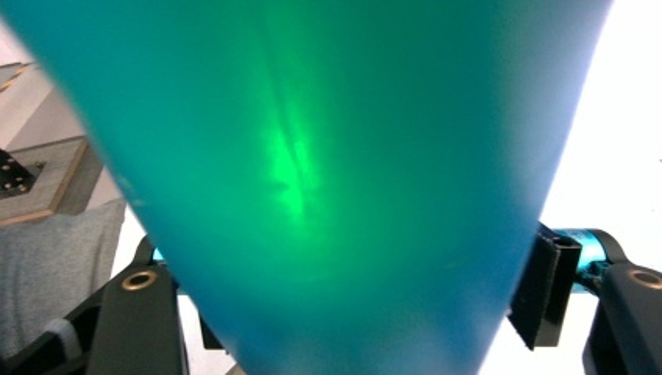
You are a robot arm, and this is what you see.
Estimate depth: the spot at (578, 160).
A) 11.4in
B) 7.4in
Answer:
B)
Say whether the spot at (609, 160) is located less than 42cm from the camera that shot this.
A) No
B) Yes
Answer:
B)
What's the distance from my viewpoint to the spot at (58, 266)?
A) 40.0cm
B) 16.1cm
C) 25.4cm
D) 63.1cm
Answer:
C)
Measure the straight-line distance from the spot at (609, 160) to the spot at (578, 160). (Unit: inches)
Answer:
0.6in
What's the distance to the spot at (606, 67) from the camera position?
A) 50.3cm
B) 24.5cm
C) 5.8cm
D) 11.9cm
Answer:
B)
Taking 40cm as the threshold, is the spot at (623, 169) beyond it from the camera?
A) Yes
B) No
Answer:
B)
